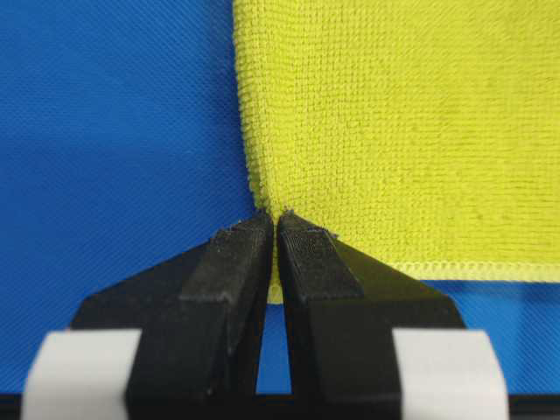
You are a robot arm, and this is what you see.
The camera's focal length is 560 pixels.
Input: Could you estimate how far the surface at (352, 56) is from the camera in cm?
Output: 15.9 cm
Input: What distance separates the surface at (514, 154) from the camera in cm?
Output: 15.9 cm
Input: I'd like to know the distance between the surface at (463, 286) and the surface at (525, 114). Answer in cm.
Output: 5.4 cm
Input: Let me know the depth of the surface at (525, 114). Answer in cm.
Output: 15.9 cm
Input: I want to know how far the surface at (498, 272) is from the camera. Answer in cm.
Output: 15.6 cm
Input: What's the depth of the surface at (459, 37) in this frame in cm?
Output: 16.0 cm
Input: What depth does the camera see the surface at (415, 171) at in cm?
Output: 16.0 cm
